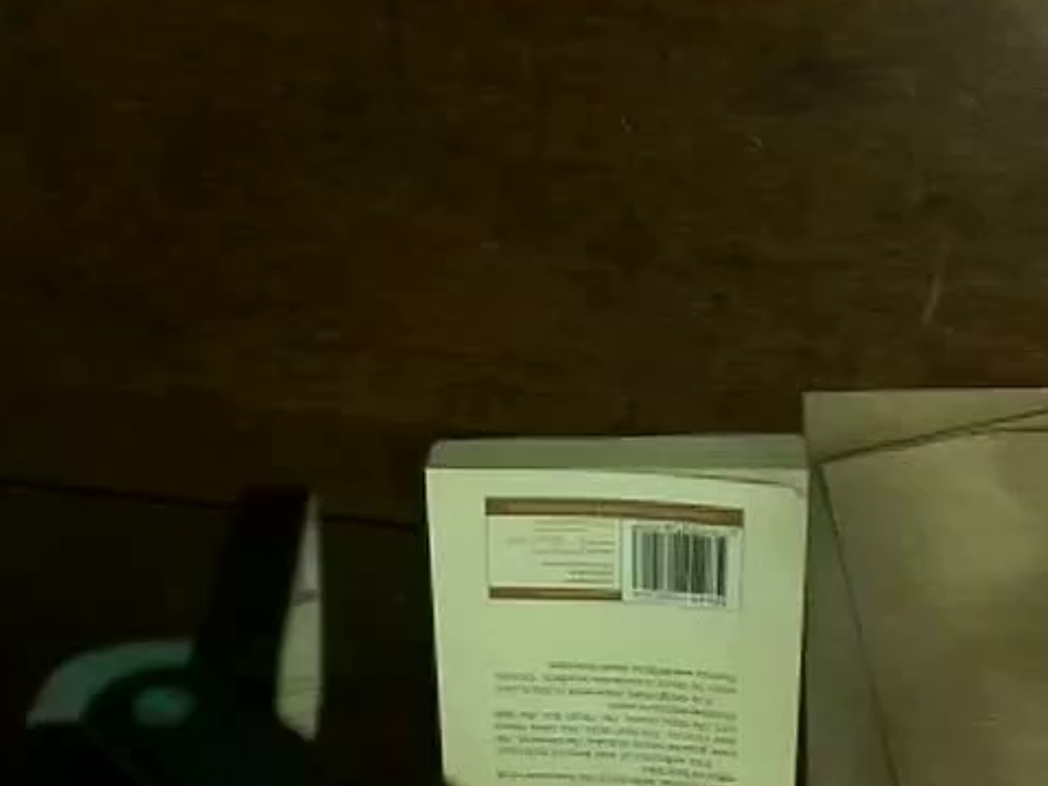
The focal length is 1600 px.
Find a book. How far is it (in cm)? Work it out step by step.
Location: (624, 649)
Opposite edges: (436, 673), (801, 673)
Size in pixels = 801 − 436 = 365 px
Actual size ≈ 12.5 cm
Depth = focal length × actual size ÷ size in pixels = 1600 × 12.5 ÷ 365 = 54.8 cm
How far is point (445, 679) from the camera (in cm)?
56.3
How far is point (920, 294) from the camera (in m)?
0.53
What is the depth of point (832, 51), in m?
0.50
